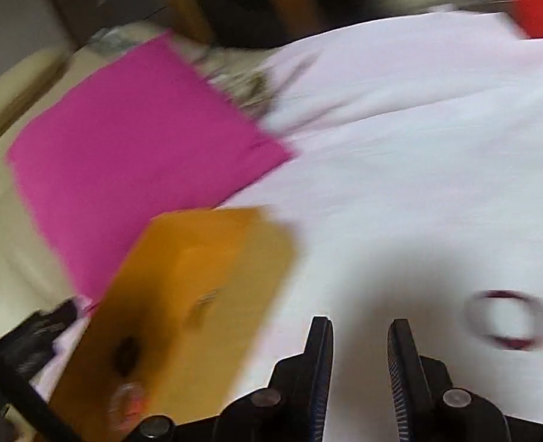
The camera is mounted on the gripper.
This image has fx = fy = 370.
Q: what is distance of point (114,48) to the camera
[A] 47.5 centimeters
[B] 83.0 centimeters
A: [B] 83.0 centimeters
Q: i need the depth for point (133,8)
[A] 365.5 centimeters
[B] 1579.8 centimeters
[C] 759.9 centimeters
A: [A] 365.5 centimeters
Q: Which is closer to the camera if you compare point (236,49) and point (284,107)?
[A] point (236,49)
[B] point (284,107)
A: [B] point (284,107)
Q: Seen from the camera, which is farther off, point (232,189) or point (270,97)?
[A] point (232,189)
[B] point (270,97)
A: [B] point (270,97)
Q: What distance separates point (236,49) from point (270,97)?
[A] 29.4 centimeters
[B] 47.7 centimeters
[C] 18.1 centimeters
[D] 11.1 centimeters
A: [B] 47.7 centimeters
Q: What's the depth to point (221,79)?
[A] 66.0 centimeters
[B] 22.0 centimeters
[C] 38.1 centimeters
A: [A] 66.0 centimeters
